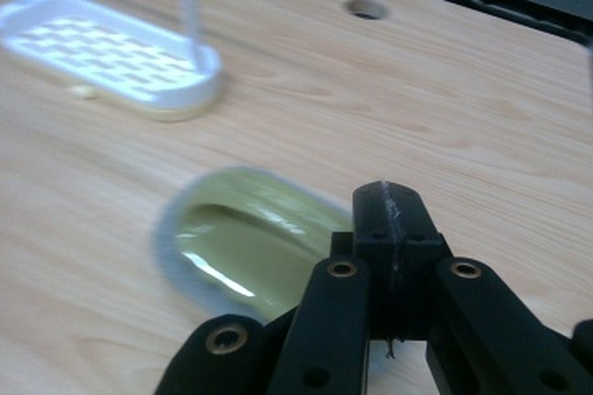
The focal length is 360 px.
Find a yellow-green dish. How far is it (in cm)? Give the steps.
Location: (256, 226)
Edges: (219, 282), (289, 182)
Span in the image = √((289 − 219)² + (282 − 182)²) = 122 px
Real span ≈ 7.2 cm
Distance from the camera = focal length × real span / span in the image = 360 × 7.2 / 122 = 21.2 cm
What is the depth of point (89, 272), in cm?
17.7
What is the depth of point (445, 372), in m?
0.070
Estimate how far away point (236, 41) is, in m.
0.319
